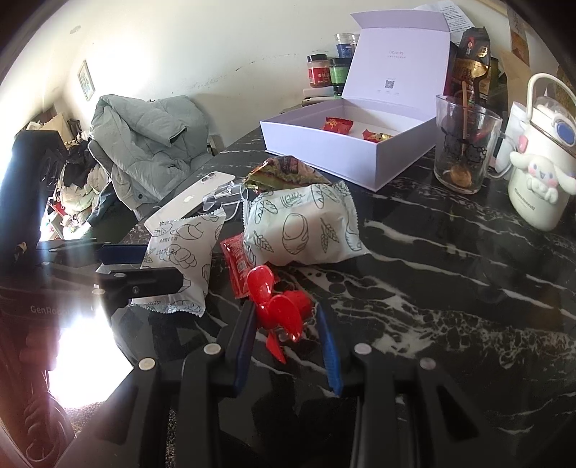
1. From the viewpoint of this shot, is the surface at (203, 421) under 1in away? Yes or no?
No.
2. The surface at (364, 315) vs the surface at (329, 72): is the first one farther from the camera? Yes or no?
No.
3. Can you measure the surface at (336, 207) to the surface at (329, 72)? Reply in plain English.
Estimated: 23.1in.
